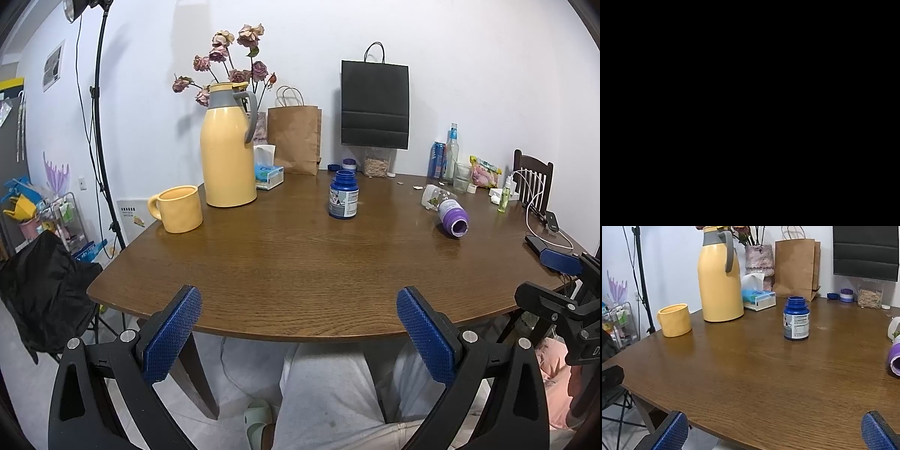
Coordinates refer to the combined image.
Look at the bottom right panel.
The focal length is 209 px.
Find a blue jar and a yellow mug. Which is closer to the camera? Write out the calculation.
Blue jar: at (796, 319), depth ≈ 47.6 cm
Yellow mug: at (673, 320), depth ≈ 54.1 cm
Comparison: 47.6 < 54.1
Answer: blue jar
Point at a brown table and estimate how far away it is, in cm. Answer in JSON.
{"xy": [812, 385], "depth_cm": 34.8}
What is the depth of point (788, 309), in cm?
48.3
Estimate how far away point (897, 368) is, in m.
0.343
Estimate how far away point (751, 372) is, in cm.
39.0
